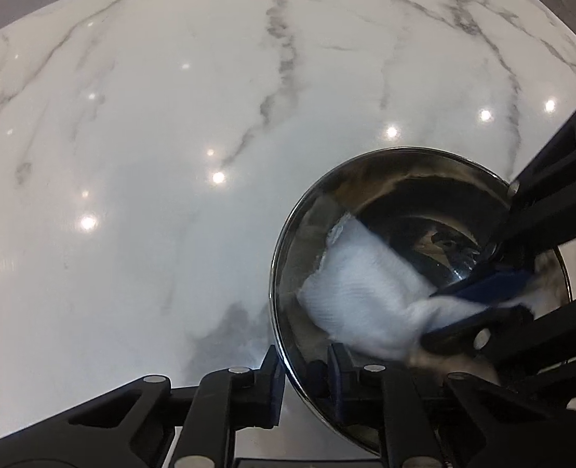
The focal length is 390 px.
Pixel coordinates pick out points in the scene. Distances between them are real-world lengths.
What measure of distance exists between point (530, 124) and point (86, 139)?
0.343 meters

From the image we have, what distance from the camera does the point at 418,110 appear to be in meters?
0.263

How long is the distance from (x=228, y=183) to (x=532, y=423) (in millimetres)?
202

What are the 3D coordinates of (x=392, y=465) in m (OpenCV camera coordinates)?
(0.018, 0.040, 0.058)

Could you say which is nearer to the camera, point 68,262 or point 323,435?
point 323,435

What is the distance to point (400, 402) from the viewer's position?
0.079 m

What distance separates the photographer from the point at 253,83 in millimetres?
267

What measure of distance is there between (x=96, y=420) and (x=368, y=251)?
13.2 centimetres

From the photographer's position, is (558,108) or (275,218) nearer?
(275,218)

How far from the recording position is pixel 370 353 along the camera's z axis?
162 millimetres

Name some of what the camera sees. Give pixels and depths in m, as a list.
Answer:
- bowl (301,248): 0.165 m

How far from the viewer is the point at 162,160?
0.775ft

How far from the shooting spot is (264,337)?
0.192 meters

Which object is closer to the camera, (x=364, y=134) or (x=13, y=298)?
(x=13, y=298)

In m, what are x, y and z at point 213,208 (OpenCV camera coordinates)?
(-0.043, -0.015, 0.222)

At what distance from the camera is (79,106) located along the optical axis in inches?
10.18

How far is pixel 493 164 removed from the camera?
0.805 ft

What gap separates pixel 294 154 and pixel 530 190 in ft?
0.478
